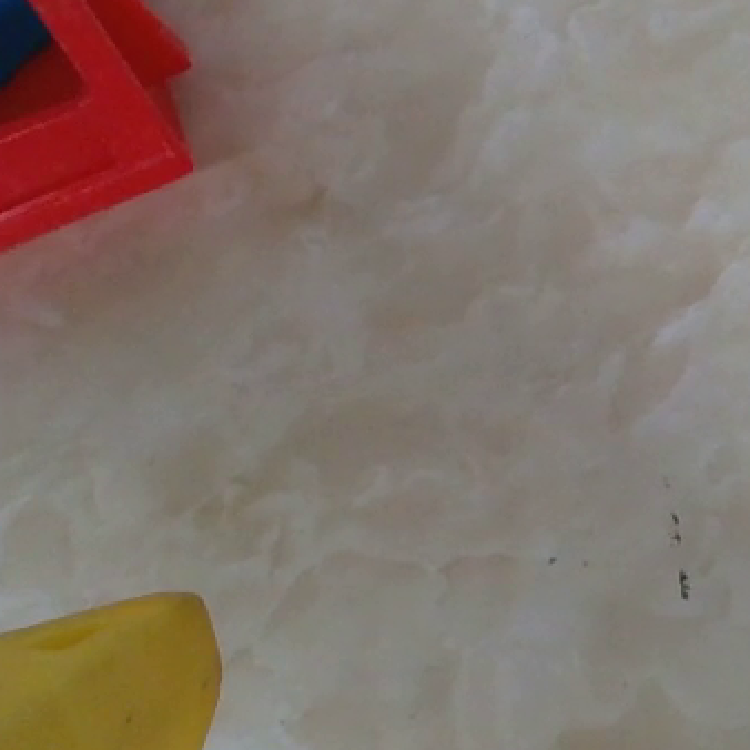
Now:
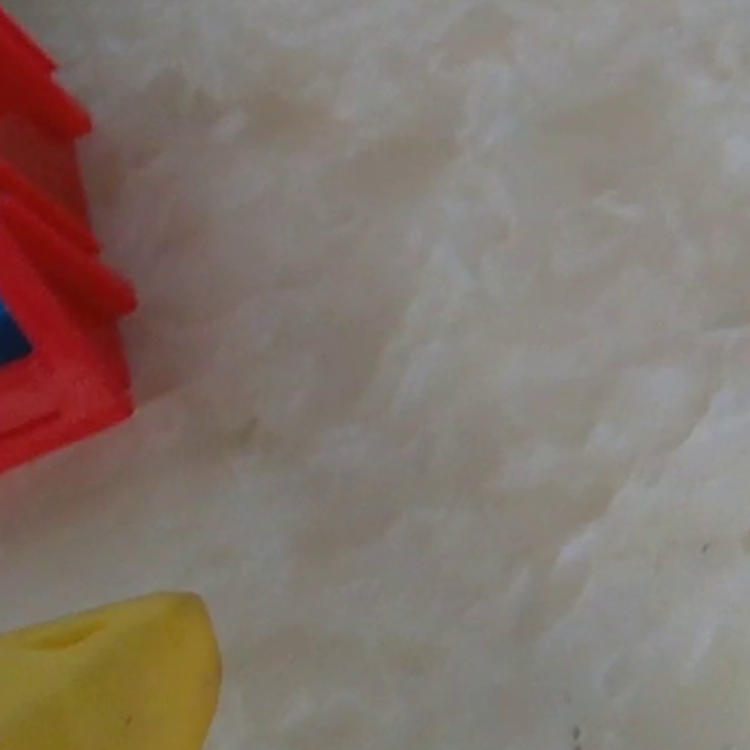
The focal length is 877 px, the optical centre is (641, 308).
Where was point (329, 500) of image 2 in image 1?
[404, 274]
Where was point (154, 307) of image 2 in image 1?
[208, 70]
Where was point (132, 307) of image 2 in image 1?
[184, 66]
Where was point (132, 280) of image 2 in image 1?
[183, 42]
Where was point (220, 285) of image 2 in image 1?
[279, 47]
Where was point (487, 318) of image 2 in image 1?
[575, 86]
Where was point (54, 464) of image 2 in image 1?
[110, 232]
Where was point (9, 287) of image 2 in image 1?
[51, 10]
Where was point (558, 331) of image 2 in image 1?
[655, 101]
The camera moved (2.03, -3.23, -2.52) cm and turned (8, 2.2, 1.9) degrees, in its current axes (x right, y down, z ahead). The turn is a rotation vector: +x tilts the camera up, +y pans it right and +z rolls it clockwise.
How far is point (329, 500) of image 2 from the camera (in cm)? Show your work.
Same point in image 1: (404, 274)
Lens distortion: small
With the camera's turn undone = (404, 274) rotated by (-8, -2.2, -1.9) degrees = (367, 406)
Shift in y = 406 − 500 = -94 px
Pixels from centre = 406 − 308 = 98 px
Depth = (focal length × move down − pixels from centre × move ahead) / shift = (877 × (-3.23) − 98 × (-2.52)) / (-94) = (-2832.71 − (-246.96)) / (-94) = -2585.75 / (-94) = 27.5 cm
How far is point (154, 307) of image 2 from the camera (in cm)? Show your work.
Same point in image 1: (208, 70)
Lens distortion: small
With the camera's turn undone = (208, 70) rotated by (-8, -2.2, -1.9) degrees = (172, 209)
Shift in y = 209 − 307 = -98 px
Pixels from centre = 209 − 308 = -99 px
Depth = (focal length × move down − pixels from centre × move ahead) / shift = (877 × (-3.23) − (-99) × (-2.52)) / (-98) = (-2832.71 − 249.48) / (-98) = -3082.19 / (-98) = 31.5 cm
